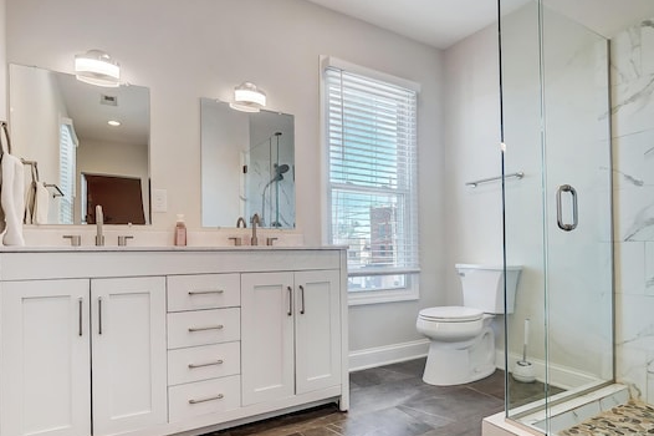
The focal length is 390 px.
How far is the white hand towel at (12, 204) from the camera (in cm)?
154.4
